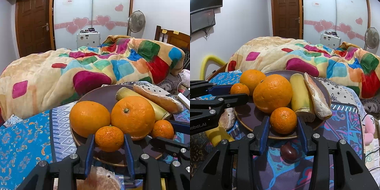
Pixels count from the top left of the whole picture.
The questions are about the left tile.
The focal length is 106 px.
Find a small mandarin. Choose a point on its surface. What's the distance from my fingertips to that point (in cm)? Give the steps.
Where the fingertips would meet: at (109, 137), depth ≈ 13.1 cm
Small mandarin: at (109, 140), depth ≈ 10.4 cm
Ahead = object depth - fingertip depth = 10.4 - 13.1 = -2.7 cm
Right of the fingertips ≈ 0.0 cm
Down from the fingertips ≈ -0.4 cm
Total distance = √(ahead² + right² + down²) = √((-2.7)² + 0.0² + (-0.4)²) = 2.7 cm
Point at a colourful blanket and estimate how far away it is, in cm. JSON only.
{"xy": [75, 71], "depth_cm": 36.3}
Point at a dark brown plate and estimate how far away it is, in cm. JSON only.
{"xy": [102, 95], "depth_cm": 23.7}
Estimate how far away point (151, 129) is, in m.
0.14
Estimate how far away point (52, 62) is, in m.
0.51
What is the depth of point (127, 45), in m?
0.67
